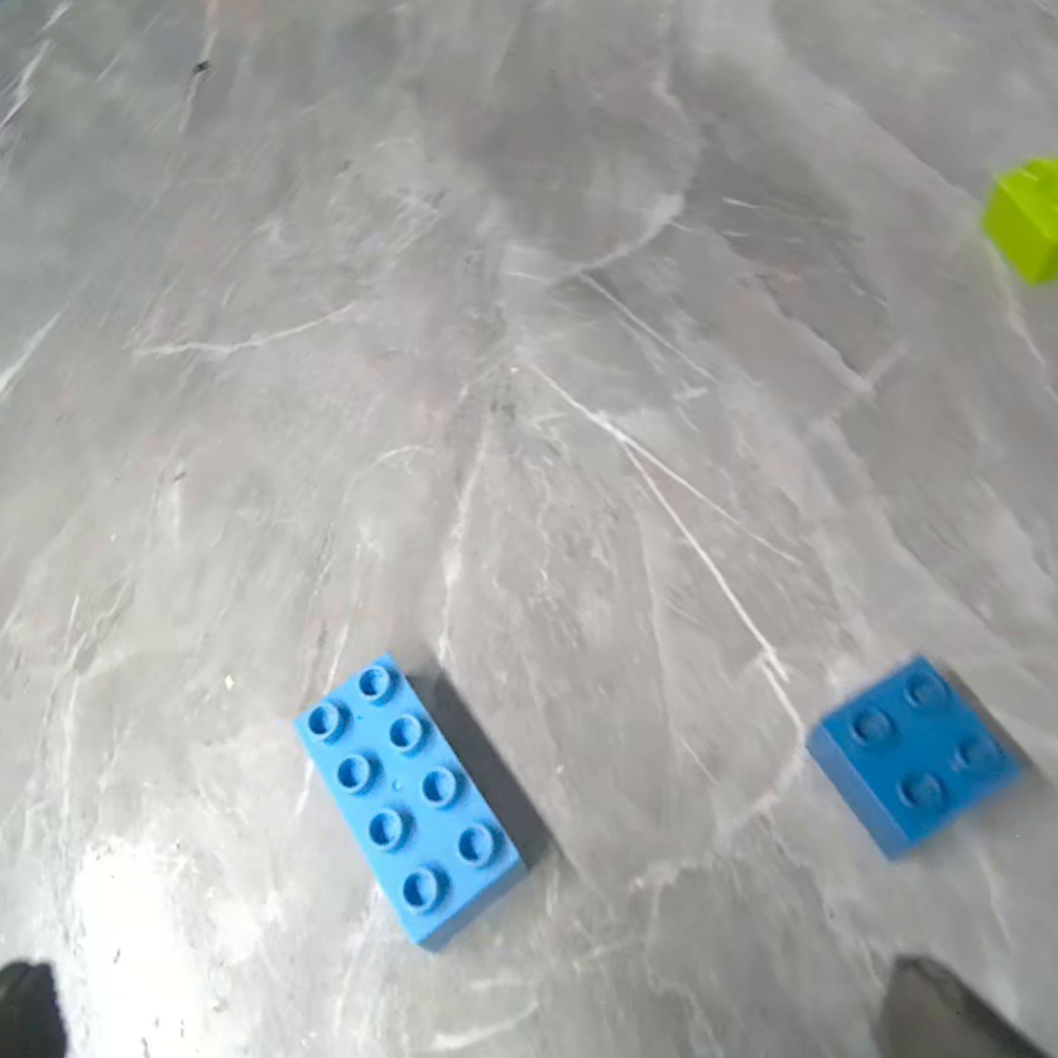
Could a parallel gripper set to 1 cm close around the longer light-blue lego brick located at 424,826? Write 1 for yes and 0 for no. 0
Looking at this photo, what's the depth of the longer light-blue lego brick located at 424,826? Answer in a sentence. The longer light-blue lego brick located at 424,826 lies at roughly 8.3 in from the camera.
